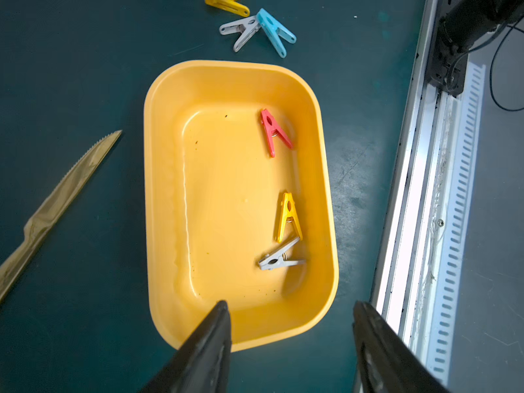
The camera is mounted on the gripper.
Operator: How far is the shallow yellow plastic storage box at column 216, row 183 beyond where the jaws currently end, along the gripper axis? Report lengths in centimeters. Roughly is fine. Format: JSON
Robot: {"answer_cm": 17}
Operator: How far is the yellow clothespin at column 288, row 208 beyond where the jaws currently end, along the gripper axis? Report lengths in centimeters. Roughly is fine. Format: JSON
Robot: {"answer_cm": 17}
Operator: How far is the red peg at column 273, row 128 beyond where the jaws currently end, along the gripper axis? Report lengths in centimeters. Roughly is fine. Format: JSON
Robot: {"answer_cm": 21}
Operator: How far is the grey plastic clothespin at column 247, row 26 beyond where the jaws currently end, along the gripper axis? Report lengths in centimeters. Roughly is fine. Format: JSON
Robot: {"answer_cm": 28}
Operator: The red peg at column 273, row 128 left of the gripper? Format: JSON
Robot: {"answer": true}
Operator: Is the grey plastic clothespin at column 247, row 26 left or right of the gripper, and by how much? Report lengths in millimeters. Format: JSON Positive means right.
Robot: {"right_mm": -61}
